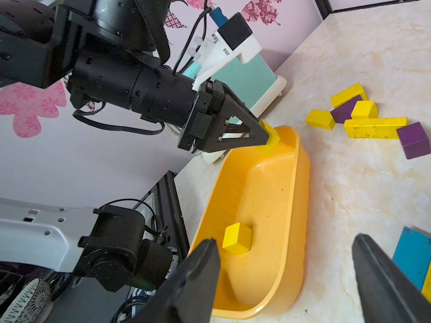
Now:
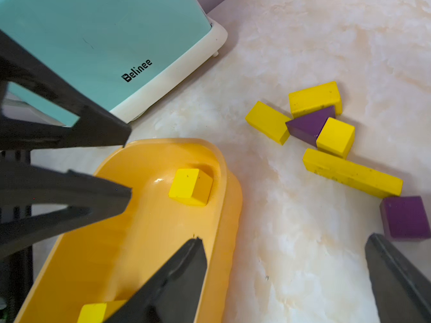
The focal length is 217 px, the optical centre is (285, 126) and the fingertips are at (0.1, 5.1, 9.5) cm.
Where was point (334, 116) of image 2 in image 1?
[361, 100]
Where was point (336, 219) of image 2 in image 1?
[372, 158]
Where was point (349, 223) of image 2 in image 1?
[381, 157]
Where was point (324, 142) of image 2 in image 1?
[356, 113]
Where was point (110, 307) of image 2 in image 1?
[241, 226]
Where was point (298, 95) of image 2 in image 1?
[336, 96]
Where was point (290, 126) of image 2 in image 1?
[333, 114]
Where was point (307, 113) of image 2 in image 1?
[343, 103]
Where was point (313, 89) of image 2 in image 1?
[345, 90]
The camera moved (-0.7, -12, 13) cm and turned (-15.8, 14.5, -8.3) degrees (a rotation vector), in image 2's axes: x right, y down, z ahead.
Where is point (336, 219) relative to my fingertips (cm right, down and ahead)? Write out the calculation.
Match in image 1: (372, 158)
Lens distortion: small
Corrected for the turn = (372, 158) rotated by (15.8, -14.5, 8.3) degrees = (312, 105)
Disparity in y = 105 - 219 = -114 px
Pixels from centre = 105 - 126 = -21 px
Depth = (focal length · move down - pixels from centre · move ahead) / disparity = (217 · (-12) - (-21) · 13) / (-114) = (-2604 - (-273)) / (-114) = -2331 / (-114) = 20.4 cm
Right of the camera ≈ 4.8 cm
Down from the camera ≈ 8.2 cm
Offset = (right, down, depth) - fingertips = (4.8, 8.2, 20.4) - (0.1, 5.1, 9.5) = (4.7, 3.1, 10.9) cm
If I closed now, would that point be between the fingertips? no
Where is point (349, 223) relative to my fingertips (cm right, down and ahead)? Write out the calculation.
Match in image 1: (381, 157)
Lens distortion: small
Corrected for the turn = (381, 157) rotated by (15.8, -14.5, 8.3) degrees = (319, 105)
Disparity in y = 105 - 223 = -118 px
Pixels from centre = 105 - 126 = -21 px
Depth = (focal length · move down - pixels from centre · move ahead) / disparity = (217 · (-12) - (-21) · 13) / (-118) = (-2604 - (-273)) / (-118) = -2331 / (-118) = 19.8 cm
Right of the camera ≈ 5.8 cm
Down from the camera ≈ 8.3 cm
Offset = (right, down, depth) - fingertips = (5.8, 8.3, 19.8) - (0.1, 5.1, 9.5) = (5.7, 3.2, 10.3) cm
If I closed now, would that point be between the fingertips? no
